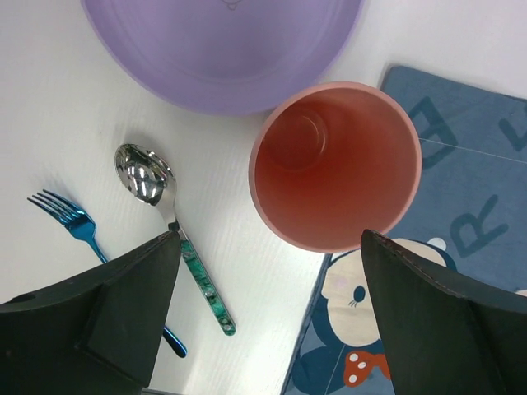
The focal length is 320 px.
To keep clear of the cup, should the operator jog the gripper to the right or left, as seen in the camera image?
Answer:
left
Would nudging the cup a little to the left in the camera's view make the gap between the cup and the gripper larger or smaller?
Answer:
smaller
Does moving the placemat near [467, 213] to the image centre require decreasing its x-coordinate?
Answer:
yes
